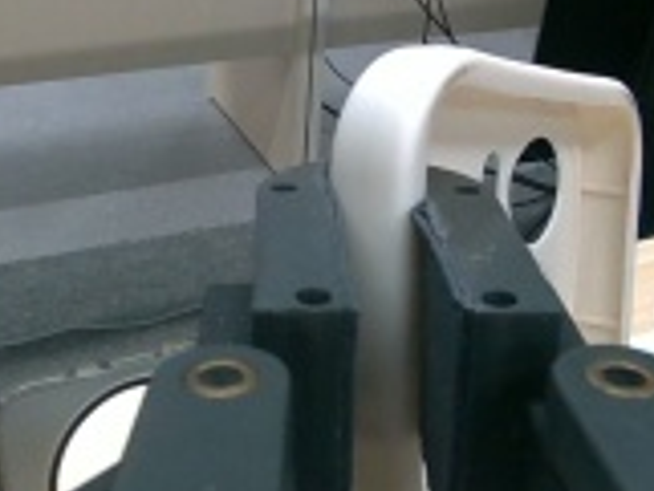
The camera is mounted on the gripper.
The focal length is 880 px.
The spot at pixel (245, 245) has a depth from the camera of 1.76 m.
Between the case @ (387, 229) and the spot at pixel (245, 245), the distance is 1.67 m.
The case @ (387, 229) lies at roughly 0.10 m from the camera.
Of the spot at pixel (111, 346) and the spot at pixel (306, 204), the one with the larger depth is the spot at pixel (111, 346).
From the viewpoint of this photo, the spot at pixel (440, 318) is 0.09 m away.
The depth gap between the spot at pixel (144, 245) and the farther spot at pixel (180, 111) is 0.54 m.
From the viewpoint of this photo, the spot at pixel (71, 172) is 1.98 m away.
